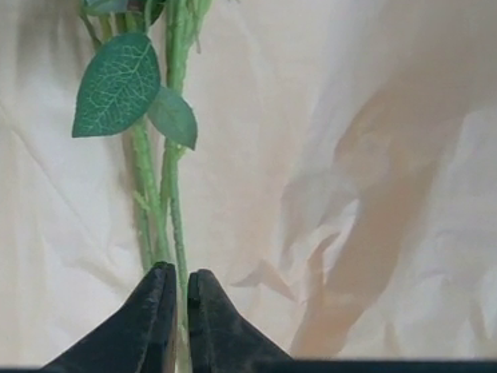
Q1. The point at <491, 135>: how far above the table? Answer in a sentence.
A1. The point at <491, 135> is 96 mm above the table.

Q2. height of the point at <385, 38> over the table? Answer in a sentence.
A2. Measured up from the table, the point at <385, 38> is at 28 mm.

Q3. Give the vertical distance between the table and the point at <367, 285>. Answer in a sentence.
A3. The point at <367, 285> is 54 mm above the table.

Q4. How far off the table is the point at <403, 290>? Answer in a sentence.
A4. Measured up from the table, the point at <403, 290> is at 74 mm.

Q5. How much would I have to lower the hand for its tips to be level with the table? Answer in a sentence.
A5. The tool tip's height over the table is 125 mm.

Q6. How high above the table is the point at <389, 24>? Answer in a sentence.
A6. Relative to the table, the height of the point at <389, 24> is 29 mm.

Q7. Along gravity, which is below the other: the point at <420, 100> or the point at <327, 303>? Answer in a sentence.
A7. The one that's lower is the point at <327, 303>.

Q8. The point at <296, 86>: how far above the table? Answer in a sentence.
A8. The point at <296, 86> is 0 mm above the table.

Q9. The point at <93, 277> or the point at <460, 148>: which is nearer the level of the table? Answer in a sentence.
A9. The one that's lower is the point at <93, 277>.

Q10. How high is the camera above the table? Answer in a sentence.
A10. The lens's height over the table is 233 mm.

